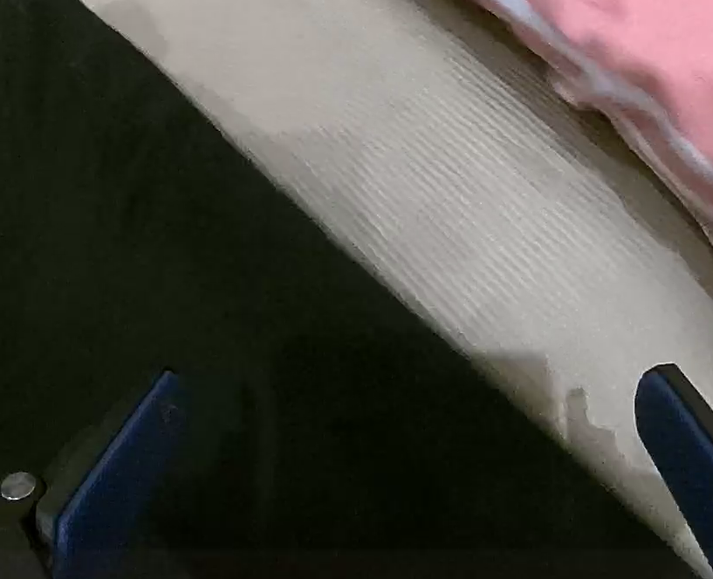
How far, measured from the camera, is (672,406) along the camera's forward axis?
9.3 centimetres

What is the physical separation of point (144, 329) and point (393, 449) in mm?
104

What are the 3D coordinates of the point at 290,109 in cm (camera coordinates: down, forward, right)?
(-8.3, 24.1, -3.2)

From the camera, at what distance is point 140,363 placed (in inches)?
7.79

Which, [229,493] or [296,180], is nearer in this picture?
[229,493]

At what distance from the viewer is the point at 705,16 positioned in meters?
0.133

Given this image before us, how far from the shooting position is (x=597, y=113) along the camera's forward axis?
0.685 feet

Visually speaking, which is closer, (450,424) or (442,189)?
(450,424)

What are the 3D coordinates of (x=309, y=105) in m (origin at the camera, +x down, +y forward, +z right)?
(-0.084, 0.239, -0.023)

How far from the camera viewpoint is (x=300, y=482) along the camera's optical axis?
184 millimetres

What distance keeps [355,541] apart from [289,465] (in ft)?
0.117

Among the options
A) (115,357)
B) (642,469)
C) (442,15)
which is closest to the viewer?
(642,469)

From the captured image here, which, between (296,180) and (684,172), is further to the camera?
(296,180)

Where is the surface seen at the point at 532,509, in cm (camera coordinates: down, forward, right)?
(7.9, 17.2, 5.9)

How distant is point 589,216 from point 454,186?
0.186ft

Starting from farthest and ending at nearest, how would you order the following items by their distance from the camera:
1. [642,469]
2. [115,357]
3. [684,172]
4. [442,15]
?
[442,15]
[115,357]
[642,469]
[684,172]

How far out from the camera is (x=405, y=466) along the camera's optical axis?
0.597 ft

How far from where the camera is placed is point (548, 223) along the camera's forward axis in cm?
20.3

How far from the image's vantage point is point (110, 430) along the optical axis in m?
0.094

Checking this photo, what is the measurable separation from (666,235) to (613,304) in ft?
0.122

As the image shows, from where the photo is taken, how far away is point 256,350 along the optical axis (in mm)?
198

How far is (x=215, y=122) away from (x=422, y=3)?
119mm

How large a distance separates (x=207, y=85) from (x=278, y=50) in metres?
0.041
